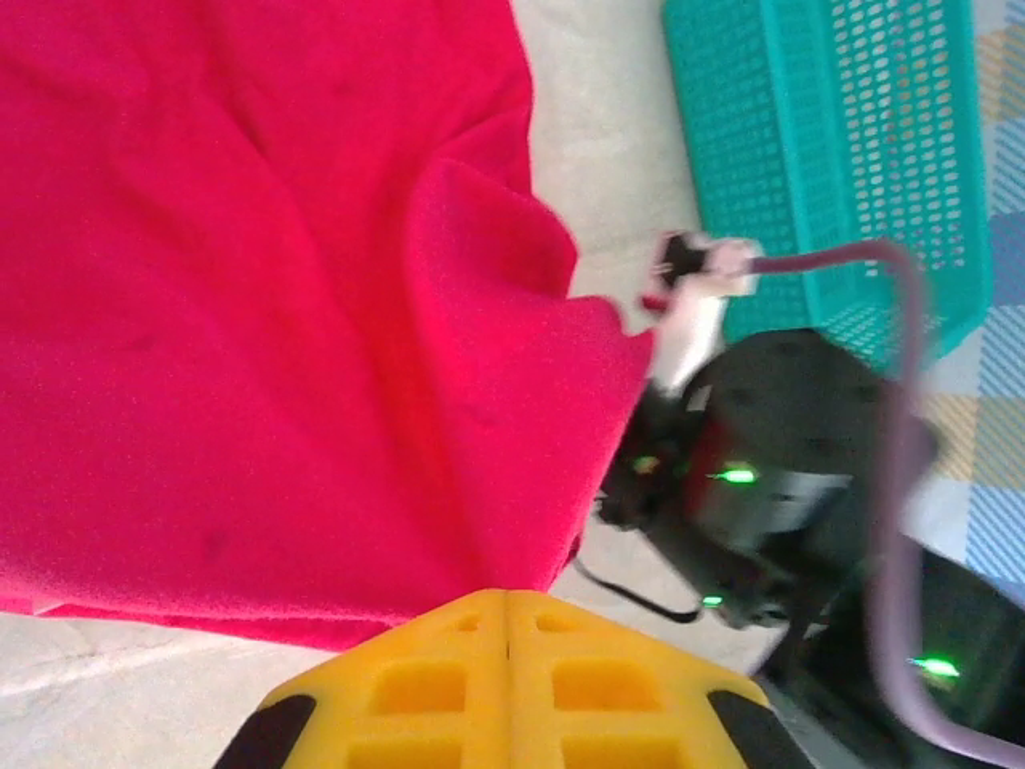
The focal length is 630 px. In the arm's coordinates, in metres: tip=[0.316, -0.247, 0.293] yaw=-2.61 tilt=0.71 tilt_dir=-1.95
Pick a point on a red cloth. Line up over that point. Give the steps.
Red cloth: at (311, 399)
Going straight down, the gripper lands at: (223, 450)
Error right in the image ≈ 0.043 m
Error up in the image ≈ 0.020 m
Image right, in the arm's axes = (cos(yaw), sin(yaw)) = (cos(-2.61), sin(-2.61)) = (-0.862, -0.507)
Image up, in the arm's axes = (-sin(yaw), cos(yaw)) = (0.507, -0.862)
Move = error right · image right + error up · image up = 0.043 · (-0.862, -0.507) + 0.020 · (0.507, -0.862) = (-0.027, -0.039) m
Target = tip + move = (0.316, -0.247) + (-0.027, -0.039) = (0.289, -0.286) m
Length of the move = √((-0.027)² + (-0.039)²) = 0.047 m
Lined up already (within 0.02 m)? 0.047 ≥ 0.02, so no
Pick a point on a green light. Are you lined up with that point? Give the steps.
Green light: at (934, 665)
Going straight down, the gripper lands at: (223, 450)
Error right in the image ≈ 0.170 m
Error up in the image ≈ -0.060 m
Image right, in the arm's axes = (cos(yaw), sin(yaw)) = (cos(-2.61), sin(-2.61)) = (-0.862, -0.507)
Image up, in the arm's axes = (-sin(yaw), cos(yaw)) = (0.507, -0.862)
Move = error right · image right + error up · image up = 0.170 · (-0.862, -0.507) + (-0.060) · (0.507, -0.862) = (-0.177, -0.034) m
Target = tip + move = (0.316, -0.247) + (-0.177, -0.034) = (0.139, -0.281) m
Length of the move = √((-0.177)² + (-0.034)²) = 0.180 m
Lined up (within 0.02 m)? 0.180 ≥ 0.02, so no
